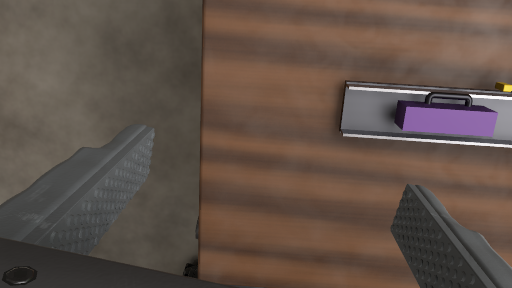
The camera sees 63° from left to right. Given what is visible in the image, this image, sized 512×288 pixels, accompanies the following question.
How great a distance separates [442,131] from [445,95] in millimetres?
32

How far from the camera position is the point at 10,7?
1.100 m

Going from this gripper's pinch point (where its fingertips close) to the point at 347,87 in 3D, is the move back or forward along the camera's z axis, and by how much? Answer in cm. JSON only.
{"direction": "forward", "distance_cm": 20.3}

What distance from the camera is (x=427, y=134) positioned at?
40.6 centimetres

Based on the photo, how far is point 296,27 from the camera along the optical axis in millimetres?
391

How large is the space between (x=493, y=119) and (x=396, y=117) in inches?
3.20

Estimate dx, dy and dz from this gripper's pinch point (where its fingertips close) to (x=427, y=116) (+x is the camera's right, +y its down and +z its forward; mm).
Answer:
(144, -40, 187)

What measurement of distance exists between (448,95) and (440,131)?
0.033 metres

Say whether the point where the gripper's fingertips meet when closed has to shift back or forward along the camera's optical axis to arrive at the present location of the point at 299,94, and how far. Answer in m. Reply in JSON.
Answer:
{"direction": "forward", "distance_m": 0.225}

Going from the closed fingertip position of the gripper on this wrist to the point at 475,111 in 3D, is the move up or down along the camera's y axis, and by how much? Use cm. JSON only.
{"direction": "up", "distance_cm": 4.5}

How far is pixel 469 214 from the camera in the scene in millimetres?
441

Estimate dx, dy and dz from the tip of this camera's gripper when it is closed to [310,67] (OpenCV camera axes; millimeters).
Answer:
(44, -89, 216)

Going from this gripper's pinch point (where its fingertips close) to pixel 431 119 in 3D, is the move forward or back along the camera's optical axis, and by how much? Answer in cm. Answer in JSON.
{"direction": "forward", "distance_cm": 18.8}

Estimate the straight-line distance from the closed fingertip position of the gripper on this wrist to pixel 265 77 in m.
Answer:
0.235

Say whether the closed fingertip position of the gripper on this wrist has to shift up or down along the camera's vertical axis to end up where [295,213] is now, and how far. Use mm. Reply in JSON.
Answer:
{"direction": "down", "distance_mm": 59}

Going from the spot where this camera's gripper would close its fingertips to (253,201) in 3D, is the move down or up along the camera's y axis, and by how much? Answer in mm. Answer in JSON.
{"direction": "down", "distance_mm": 45}

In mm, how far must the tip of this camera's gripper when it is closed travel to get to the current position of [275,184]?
257

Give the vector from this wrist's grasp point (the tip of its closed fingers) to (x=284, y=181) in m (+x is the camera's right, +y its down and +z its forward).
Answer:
(0.021, 0.023, 0.254)

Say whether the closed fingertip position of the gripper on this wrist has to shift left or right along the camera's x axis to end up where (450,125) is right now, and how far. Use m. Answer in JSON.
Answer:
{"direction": "right", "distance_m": 0.165}

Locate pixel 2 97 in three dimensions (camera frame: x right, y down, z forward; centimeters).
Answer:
(-71.1, -13.0, 117.7)
